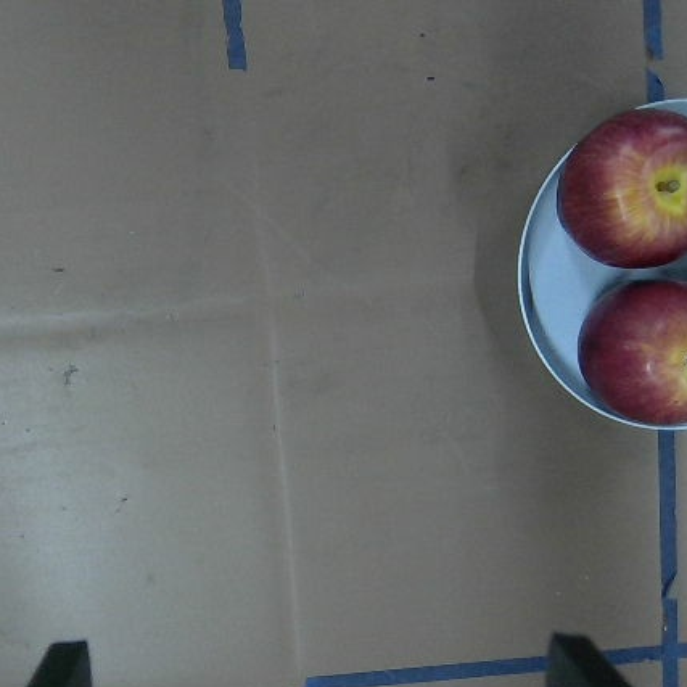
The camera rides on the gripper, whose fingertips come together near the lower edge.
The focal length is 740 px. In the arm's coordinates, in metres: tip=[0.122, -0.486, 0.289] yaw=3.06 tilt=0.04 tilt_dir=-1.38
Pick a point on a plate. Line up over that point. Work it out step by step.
Plate: pixel (562, 280)
Going straight down, the gripper lands at: (285, 454)
Offset right in the picture ~ 0.160 m
Offset up in the picture ~ 0.101 m
Picture right, in the arm's axes = (cos(yaw), sin(yaw)) = (cos(3.06), sin(3.06)) = (-0.997, 0.082)
Picture up, in the arm's axes = (-sin(yaw), cos(yaw)) = (-0.082, -0.997)
Move = offset right * picture right + offset up * picture up = 0.160 * (-0.997, 0.082) + 0.101 * (-0.082, -0.997) = (-0.168, -0.088) m
Goal = tip + move = (0.122, -0.486) + (-0.168, -0.088) = (-0.046, -0.574) m
Distance to move = sqrt((-0.168)**2 + (-0.088)**2) = 0.190 m
Lined up before the move (within 0.02 m)? 0.190 >= 0.02, so no
